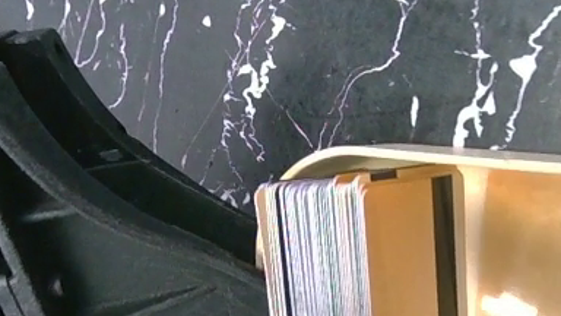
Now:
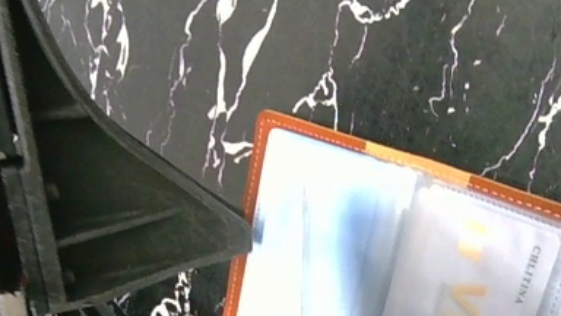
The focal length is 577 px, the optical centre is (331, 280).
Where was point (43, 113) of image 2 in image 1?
moved
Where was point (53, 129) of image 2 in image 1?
moved
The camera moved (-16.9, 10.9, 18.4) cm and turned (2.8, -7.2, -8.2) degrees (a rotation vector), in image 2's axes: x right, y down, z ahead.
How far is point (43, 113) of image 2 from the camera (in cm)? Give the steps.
Same point in image 1: it moved, so can't triangulate
Depth by eye ≈ 16.8 cm
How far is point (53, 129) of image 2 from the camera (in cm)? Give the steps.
Same point in image 1: it moved, so can't triangulate
Depth by eye ≈ 17.2 cm
